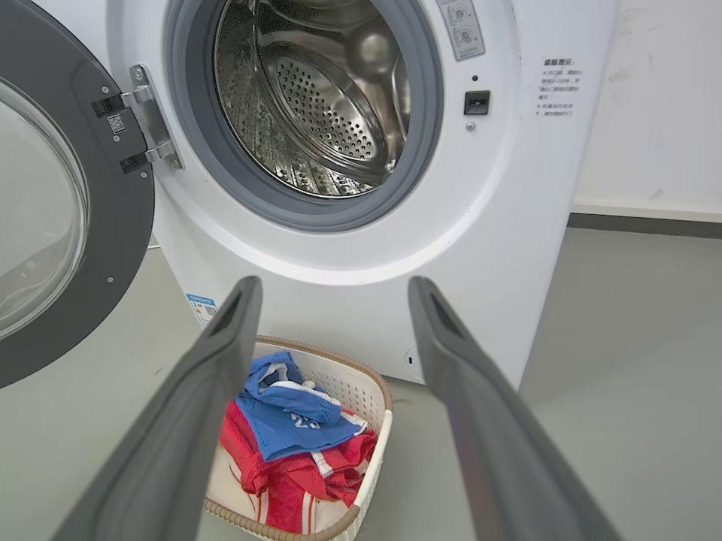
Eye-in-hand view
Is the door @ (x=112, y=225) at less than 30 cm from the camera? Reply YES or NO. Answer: NO
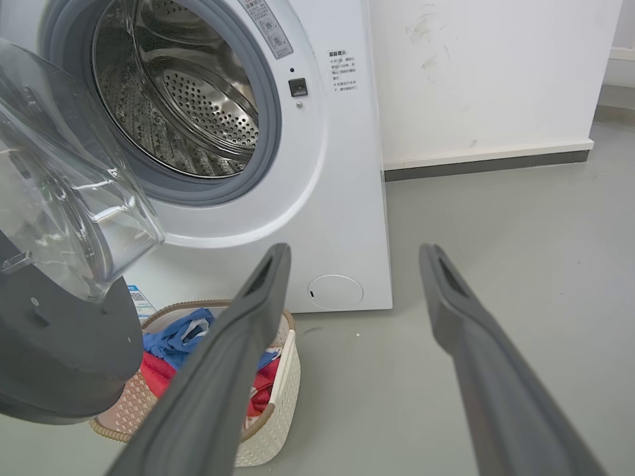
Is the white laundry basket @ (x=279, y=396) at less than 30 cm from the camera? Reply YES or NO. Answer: NO
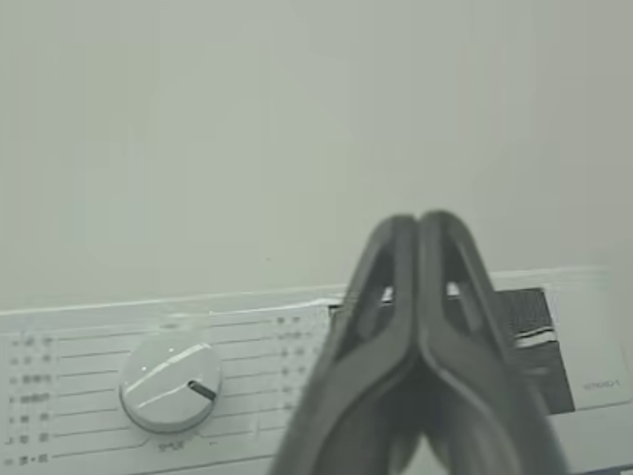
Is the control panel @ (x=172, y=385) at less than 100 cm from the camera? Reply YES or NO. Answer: YES
